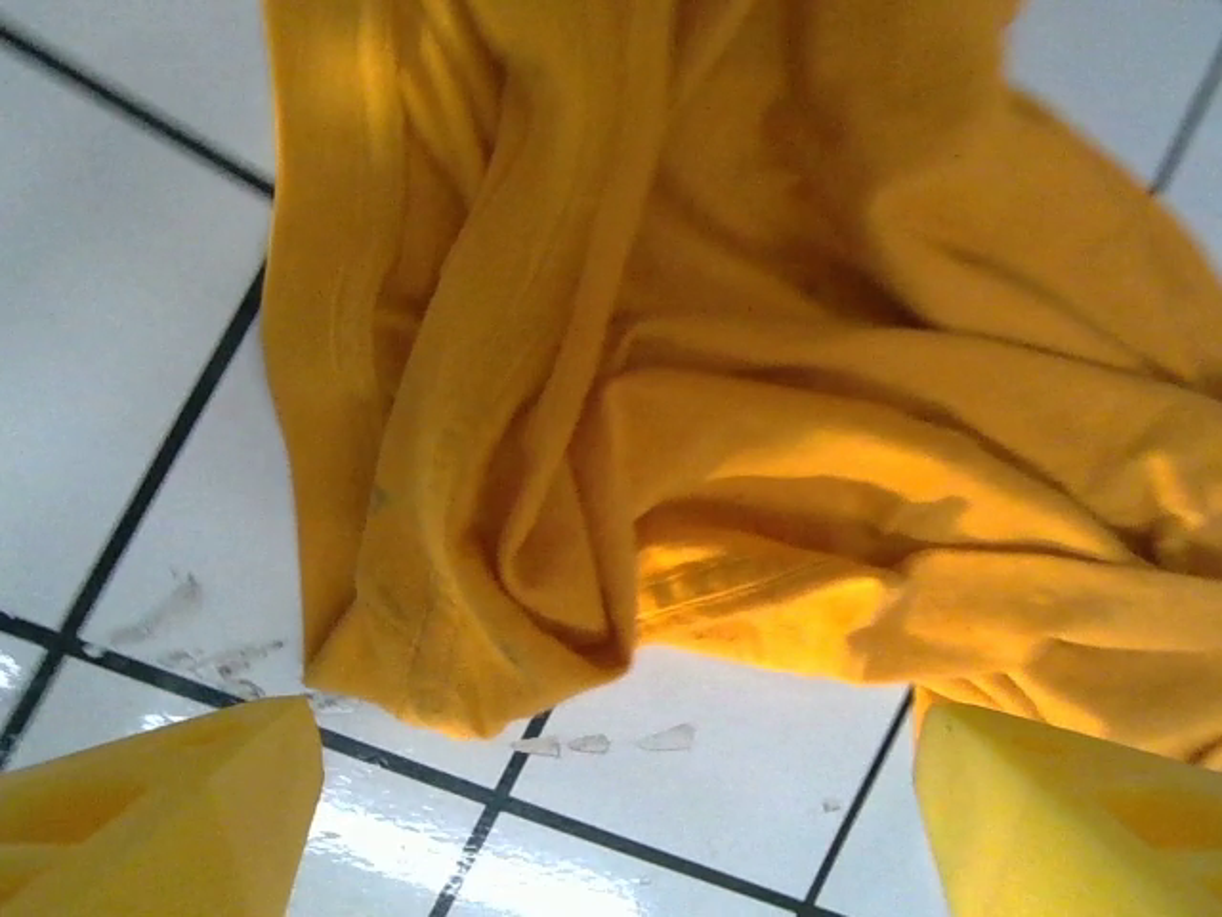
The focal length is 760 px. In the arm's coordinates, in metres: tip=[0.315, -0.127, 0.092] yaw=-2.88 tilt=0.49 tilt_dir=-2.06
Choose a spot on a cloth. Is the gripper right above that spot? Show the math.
Cloth: at (728, 329)
Going straight down, the gripper lands at: (544, 645)
Error right in the image ≈ 0.046 m
Error up in the image ≈ 0.055 m
Image right, in the arm's axes = (cos(yaw), sin(yaw)) = (cos(-2.88), sin(-2.88)) = (-0.966, -0.259)
Image up, in the arm's axes = (-sin(yaw), cos(yaw)) = (0.259, -0.966)
Move = error right · image right + error up · image up = 0.046 · (-0.966, -0.259) + 0.055 · (0.259, -0.966) = (-0.030, -0.065) m
Goal = tip + move = (0.315, -0.127) + (-0.030, -0.065) = (0.285, -0.192) m
Distance to move = √((-0.030)² + (-0.065)²) = 0.072 m
Lined up (within 0.02 m)? 0.072 ≥ 0.02, so no
